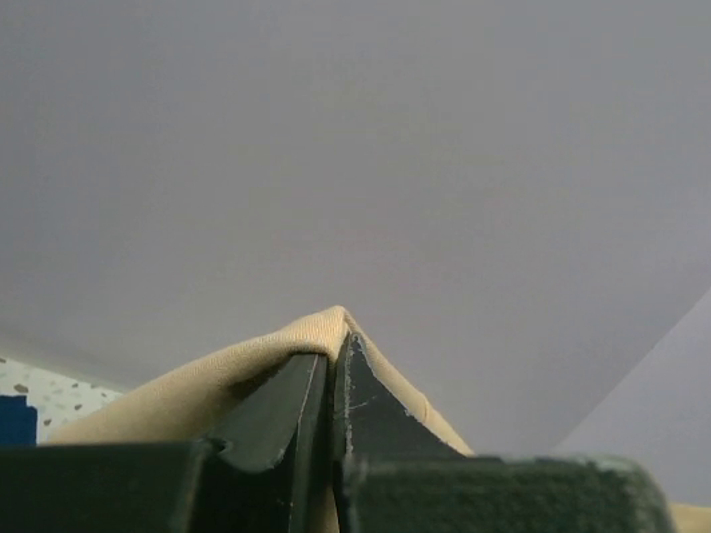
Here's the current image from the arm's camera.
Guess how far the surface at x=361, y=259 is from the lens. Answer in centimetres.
79.9
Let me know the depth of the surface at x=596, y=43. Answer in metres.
0.685
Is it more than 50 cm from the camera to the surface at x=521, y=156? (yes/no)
yes
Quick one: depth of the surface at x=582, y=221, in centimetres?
82.8
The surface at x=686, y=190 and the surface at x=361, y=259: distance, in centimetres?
54.2
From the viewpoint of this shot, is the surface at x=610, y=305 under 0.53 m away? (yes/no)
no
